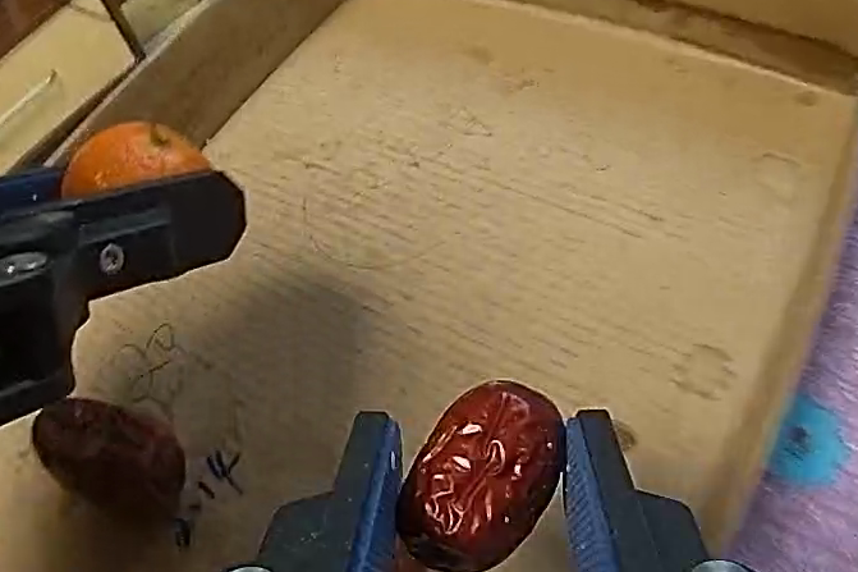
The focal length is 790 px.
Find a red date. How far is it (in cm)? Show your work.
Location: (480, 485)
Edge pixels: (425, 444), (540, 516)
Apparent span = sqrt((540 - 425)^2 + (516 - 444)^2) = 136 px
True span ≈ 2.0 cm
Depth = focal length * true span / apparent span = 790 * 2.0 / 136 = 11.6 cm
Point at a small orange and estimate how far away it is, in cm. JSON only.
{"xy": [138, 151], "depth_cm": 15.4}
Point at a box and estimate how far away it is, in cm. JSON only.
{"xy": [565, 156], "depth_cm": 22.7}
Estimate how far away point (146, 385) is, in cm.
20.2
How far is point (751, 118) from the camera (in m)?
0.23
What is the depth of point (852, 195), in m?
0.16
